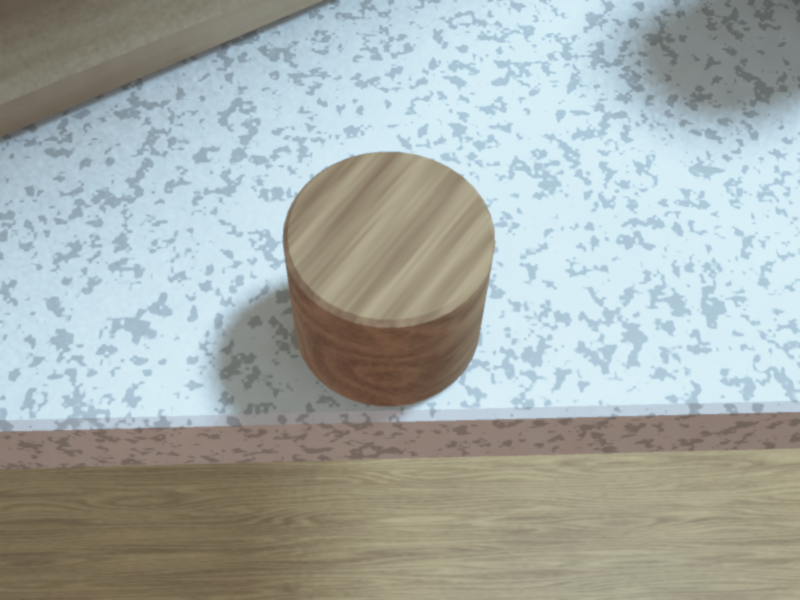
[INFO] 3D distance between the cylinder near column 388, row 275 and the surface at column 716, row 195 (cm): 10.9
[INFO] the cylinder near column 388, row 275 depth (cm): 21.4
[INFO] closer to camera (the surface at column 374, row 145 vs the surface at column 301, row 556): surface at column 374, row 145
[INFO] the surface at column 716, row 195 depth (from camera) (cm): 27.7
